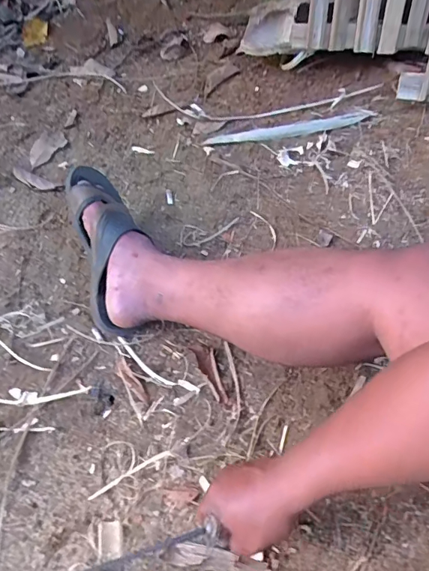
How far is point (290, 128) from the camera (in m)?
0.85
